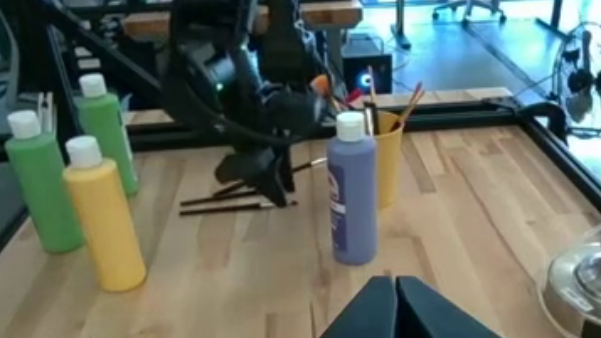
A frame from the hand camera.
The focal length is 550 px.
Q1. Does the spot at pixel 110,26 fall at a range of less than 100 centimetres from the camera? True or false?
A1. False

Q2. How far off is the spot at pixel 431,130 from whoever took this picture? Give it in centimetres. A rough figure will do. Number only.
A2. 89

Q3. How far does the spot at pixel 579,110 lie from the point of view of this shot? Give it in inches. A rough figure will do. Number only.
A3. 97

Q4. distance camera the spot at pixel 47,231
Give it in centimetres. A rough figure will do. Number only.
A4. 64

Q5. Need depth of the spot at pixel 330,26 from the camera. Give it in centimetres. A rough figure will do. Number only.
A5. 165

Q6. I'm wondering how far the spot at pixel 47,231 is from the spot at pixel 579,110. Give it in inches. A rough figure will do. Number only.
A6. 96

